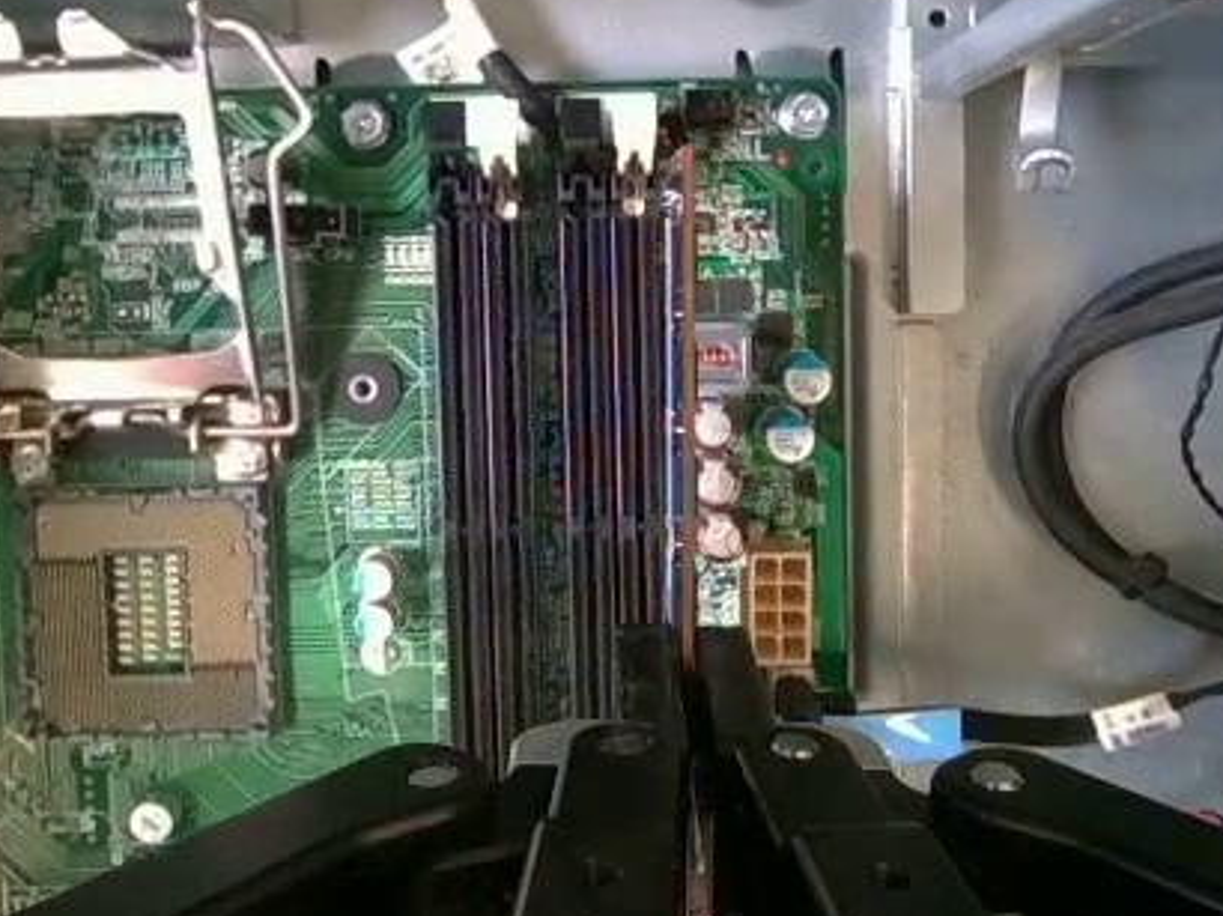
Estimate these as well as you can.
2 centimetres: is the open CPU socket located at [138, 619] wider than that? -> Yes.
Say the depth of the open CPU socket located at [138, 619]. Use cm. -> 19.7
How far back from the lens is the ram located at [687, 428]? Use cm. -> 19.0
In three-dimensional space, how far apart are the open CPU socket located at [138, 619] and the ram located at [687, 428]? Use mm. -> 97
